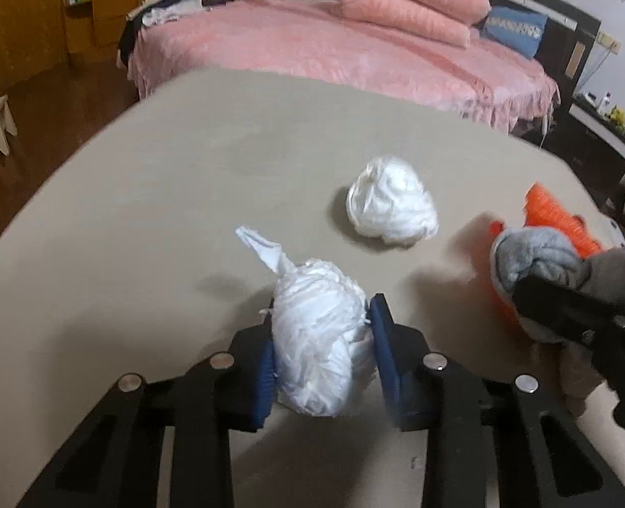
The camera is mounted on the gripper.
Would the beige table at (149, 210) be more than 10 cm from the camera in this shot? yes
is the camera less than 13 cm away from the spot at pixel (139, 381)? yes
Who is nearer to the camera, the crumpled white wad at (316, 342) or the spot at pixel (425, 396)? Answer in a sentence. Between the spot at pixel (425, 396) and the crumpled white wad at (316, 342), the nearer to the camera turns out to be the spot at pixel (425, 396).
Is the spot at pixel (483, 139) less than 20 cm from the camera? no
